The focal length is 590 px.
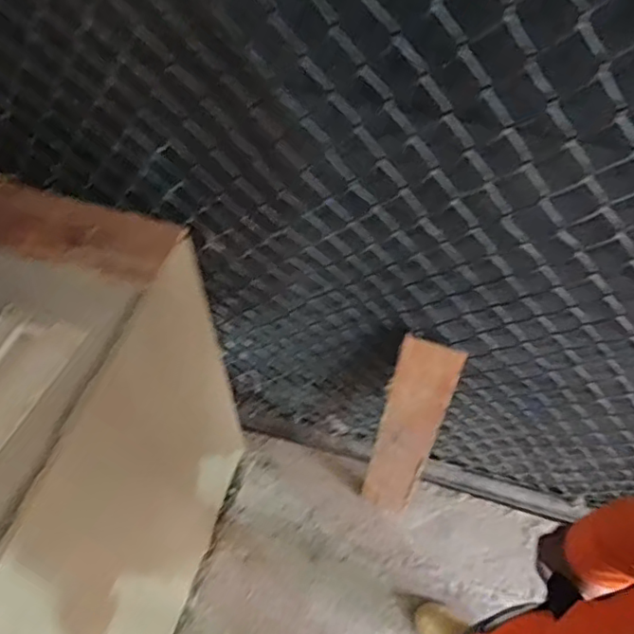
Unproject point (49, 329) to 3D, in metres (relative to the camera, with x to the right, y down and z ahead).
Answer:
(-0.314, 0.014, 0.679)

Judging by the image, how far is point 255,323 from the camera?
120.1cm

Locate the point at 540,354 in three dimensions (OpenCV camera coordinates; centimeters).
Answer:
(37.5, 6.4, 101.1)

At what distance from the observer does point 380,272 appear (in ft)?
3.123

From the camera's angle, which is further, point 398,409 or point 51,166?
point 398,409

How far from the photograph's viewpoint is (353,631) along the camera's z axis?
4.128 ft

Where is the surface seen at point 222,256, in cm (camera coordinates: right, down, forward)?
(-16.7, -10.6, 102.8)

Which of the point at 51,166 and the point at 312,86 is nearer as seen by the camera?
the point at 312,86

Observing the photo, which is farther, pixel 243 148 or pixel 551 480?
pixel 551 480

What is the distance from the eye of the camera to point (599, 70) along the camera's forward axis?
0.585 m

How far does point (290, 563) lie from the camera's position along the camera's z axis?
4.326ft

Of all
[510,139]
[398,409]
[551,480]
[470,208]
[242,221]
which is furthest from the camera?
[551,480]

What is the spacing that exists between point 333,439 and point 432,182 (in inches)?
35.10

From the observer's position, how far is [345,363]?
1.267m

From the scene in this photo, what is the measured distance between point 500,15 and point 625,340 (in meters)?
0.563

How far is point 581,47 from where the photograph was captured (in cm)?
57.3

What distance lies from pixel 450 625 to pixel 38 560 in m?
0.843

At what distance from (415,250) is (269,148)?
0.258 metres

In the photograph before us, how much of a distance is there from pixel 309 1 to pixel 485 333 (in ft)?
1.955

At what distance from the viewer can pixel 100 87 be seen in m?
0.797

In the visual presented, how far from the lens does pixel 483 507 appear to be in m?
1.372

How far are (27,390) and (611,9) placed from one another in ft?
2.238

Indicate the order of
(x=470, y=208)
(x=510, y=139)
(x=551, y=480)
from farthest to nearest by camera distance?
1. (x=551, y=480)
2. (x=470, y=208)
3. (x=510, y=139)
